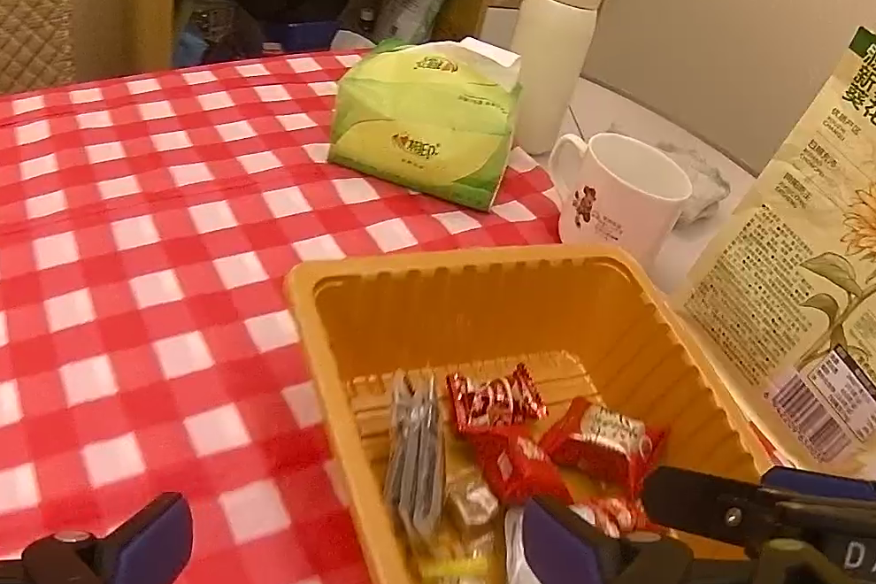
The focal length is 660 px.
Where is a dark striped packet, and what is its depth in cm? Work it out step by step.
Position in the image: (416, 448)
Edges: (390, 456), (444, 456)
Size in the image = 444 - 390 = 54 px
Physical size ≈ 2.5 cm
Depth = focal length * physical size / size in the image = 660 * 2.5 / 54 = 30.6 cm
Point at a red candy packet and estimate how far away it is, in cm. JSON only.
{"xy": [518, 461], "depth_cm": 30.6}
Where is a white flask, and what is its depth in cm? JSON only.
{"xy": [557, 41], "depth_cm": 49.8}
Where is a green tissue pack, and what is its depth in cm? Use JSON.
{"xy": [429, 129], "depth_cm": 45.6}
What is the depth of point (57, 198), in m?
0.434
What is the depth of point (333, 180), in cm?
49.1
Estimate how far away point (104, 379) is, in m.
0.339
